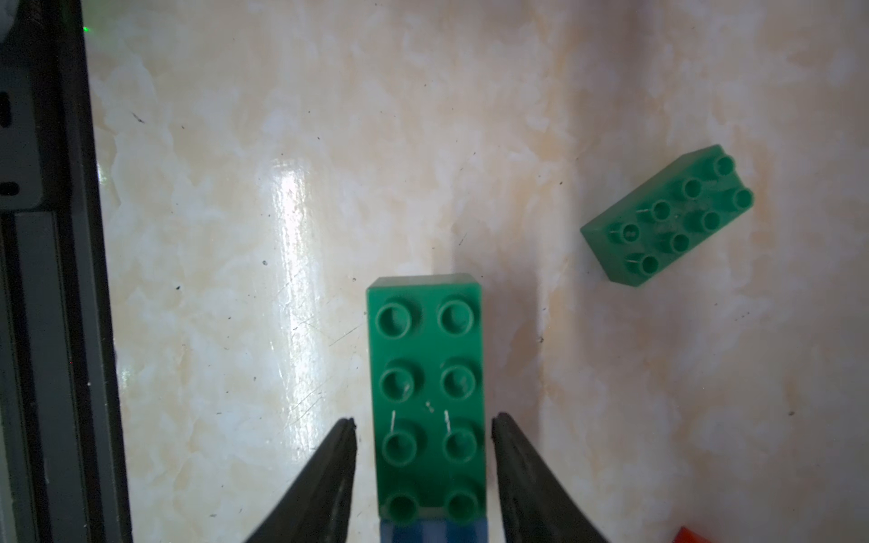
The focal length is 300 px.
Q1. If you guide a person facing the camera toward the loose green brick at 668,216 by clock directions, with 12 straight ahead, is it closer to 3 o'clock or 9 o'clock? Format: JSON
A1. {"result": "9 o'clock"}

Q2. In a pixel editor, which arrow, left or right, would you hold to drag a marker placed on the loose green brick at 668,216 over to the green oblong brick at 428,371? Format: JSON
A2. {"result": "left"}

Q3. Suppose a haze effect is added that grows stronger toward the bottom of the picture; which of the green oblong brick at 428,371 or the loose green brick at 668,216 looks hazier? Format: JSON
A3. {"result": "the green oblong brick"}

